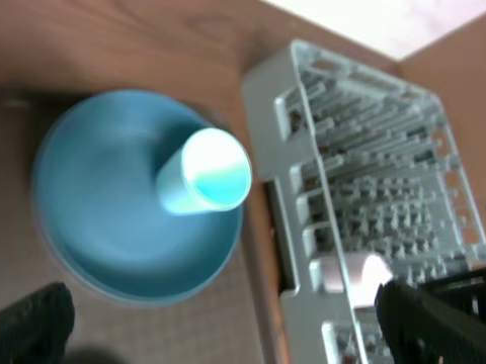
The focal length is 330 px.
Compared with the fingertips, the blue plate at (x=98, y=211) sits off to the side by 12 cm left.
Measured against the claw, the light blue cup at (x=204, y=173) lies left.
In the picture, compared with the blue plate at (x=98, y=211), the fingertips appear lower.
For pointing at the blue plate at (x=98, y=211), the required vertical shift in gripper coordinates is down.
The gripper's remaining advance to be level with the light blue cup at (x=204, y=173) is 25 cm.
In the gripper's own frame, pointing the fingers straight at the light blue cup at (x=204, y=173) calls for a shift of 2 cm left and 7 cm down.
